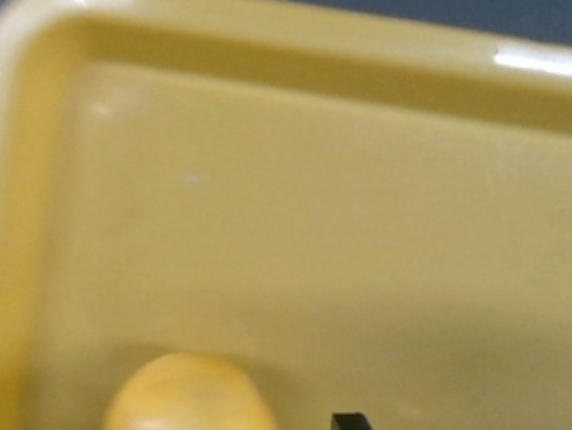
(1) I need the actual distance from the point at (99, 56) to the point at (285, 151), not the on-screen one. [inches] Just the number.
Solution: 2.9
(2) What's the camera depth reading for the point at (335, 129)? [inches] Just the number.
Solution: 9.6
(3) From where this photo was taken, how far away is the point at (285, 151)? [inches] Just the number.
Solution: 9.5
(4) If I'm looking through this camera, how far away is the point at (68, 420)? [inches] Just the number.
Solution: 9.5
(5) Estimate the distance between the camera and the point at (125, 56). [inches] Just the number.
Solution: 9.0
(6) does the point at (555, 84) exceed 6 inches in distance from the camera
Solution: Yes
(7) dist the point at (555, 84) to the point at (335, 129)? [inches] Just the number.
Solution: 2.8
